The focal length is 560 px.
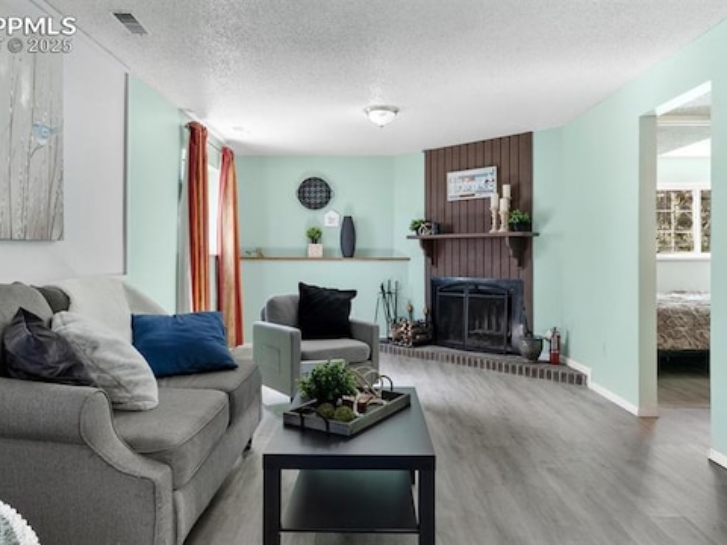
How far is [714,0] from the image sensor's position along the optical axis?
9.07 feet

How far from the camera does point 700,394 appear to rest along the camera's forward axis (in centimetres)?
449

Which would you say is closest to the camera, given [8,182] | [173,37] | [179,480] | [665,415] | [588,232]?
[179,480]

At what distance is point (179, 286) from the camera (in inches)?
186

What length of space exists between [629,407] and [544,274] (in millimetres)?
1863

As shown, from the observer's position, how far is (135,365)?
2177 mm

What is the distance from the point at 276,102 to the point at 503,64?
1881 millimetres

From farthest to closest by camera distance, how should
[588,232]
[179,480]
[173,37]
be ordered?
[588,232] → [173,37] → [179,480]

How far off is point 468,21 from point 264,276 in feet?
14.6

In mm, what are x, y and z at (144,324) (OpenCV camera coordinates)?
(-1127, 269, 2879)

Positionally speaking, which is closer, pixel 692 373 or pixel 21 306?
pixel 21 306

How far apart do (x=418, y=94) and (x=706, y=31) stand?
1.96 metres

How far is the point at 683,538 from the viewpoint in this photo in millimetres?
2160

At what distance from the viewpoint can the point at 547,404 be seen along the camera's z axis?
4.18 meters

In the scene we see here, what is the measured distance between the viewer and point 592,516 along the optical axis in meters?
2.34

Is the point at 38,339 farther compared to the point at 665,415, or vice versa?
the point at 665,415

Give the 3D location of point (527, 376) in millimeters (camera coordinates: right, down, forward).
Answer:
(1541, 972, 5186)

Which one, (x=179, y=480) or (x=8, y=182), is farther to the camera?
(x=8, y=182)

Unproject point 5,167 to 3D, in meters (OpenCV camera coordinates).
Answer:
(-1.61, -0.47, 2.52)

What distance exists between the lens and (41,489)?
5.65ft

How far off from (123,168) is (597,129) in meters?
3.71

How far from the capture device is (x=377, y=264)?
681 cm

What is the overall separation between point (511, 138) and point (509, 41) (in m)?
2.64
